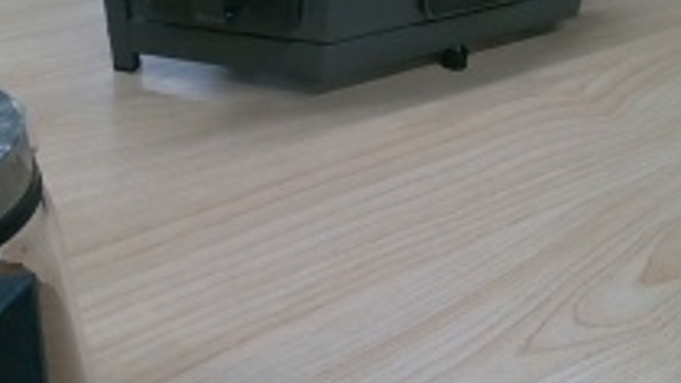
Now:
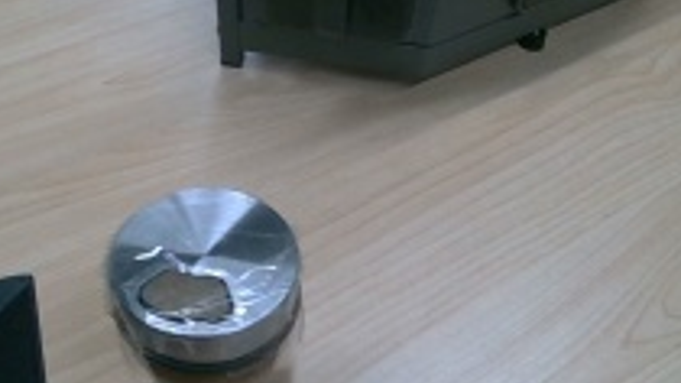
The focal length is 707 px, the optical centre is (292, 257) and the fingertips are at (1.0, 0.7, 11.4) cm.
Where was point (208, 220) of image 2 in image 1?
out of view
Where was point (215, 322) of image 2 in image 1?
out of view
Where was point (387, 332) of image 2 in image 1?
[232, 327]
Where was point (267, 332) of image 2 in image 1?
out of view
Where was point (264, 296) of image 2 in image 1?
out of view
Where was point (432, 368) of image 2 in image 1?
[279, 367]
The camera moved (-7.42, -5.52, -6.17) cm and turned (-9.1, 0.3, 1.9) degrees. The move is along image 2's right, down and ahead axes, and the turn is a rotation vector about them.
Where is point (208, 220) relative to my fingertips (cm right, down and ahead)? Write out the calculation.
Match in image 1: out of view, so can't triangulate
Estimated depth ≈ 24.3 cm
Right of the camera = (x - centre x) × depth / focal length = (208 - 292) × 24.3 / 707 = -2.9 cm
Down from the camera = (y - centre y) × depth / focal length = (220 - 257) × 24.3 / 707 = -1.3 cm
Offset = (right, down, depth) - fingertips = (-2.9, -1.3, 24.3) - (1.0, 0.7, 11.4) = (-3.9, -2.0, 12.9) cm
Between the fingers? no
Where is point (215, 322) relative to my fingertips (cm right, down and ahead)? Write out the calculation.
Match in image 1: out of view, so can't triangulate
Estimated depth ≈ 21.9 cm
Right of the camera = (x - centre x) × depth / focal length = (215 - 292) × 21.9 / 707 = -2.4 cm
Down from the camera = (y - centre y) × depth / focal length = (322 - 257) × 21.9 / 707 = 2.0 cm
Offset = (right, down, depth) - fingertips = (-2.4, 2.0, 21.9) - (1.0, 0.7, 11.4) = (-3.4, 1.3, 10.5) cm
Between the fingers? no
